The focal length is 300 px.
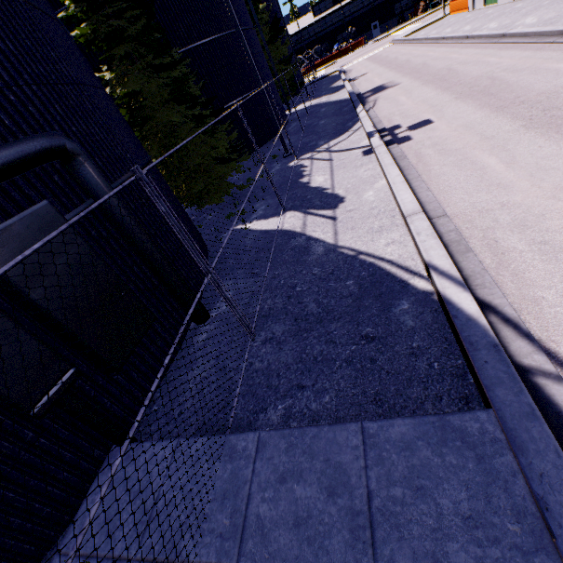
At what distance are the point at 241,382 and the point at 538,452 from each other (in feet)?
11.4

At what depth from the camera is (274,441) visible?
3458mm

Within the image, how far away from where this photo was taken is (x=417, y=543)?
232cm

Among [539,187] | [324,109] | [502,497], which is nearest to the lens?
[502,497]

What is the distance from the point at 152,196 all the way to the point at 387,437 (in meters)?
3.83

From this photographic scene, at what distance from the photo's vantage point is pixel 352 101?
730 inches

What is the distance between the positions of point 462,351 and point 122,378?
491cm

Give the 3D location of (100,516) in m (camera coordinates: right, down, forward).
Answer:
(-2.23, 2.89, 3.64)

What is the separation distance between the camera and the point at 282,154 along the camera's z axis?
607 inches

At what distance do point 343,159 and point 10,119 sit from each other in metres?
10.2

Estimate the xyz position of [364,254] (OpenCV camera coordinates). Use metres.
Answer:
(1.77, -0.57, 6.37)

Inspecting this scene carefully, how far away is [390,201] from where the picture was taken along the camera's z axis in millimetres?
7668

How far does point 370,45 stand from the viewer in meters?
54.4

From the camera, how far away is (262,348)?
496cm

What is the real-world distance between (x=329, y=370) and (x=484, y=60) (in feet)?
56.5

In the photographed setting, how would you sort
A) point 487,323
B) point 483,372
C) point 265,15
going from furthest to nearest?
point 265,15, point 487,323, point 483,372

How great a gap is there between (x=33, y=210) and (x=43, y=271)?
79 cm

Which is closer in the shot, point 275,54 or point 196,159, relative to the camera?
point 196,159

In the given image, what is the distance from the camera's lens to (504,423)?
2.66 meters

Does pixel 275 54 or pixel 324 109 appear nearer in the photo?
pixel 324 109

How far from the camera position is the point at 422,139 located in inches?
372

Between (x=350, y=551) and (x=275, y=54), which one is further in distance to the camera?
(x=275, y=54)

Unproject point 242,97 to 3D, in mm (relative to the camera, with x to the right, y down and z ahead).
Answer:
(-2376, -11189, 18224)
